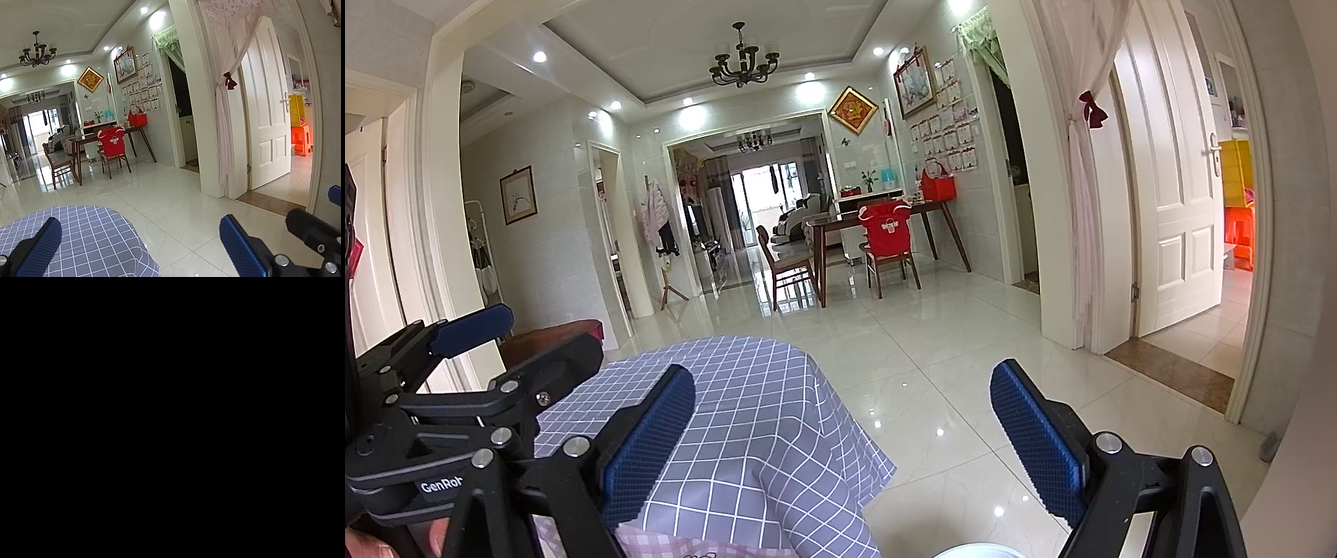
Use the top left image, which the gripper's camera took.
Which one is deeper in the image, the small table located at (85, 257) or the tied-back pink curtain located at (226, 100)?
The tied-back pink curtain.
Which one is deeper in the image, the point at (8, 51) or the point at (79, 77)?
The point at (79, 77).
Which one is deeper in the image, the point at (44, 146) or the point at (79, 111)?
The point at (79, 111).
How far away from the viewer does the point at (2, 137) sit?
About 11.1 ft.
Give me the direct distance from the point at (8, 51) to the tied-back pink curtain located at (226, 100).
About 11.5 ft.
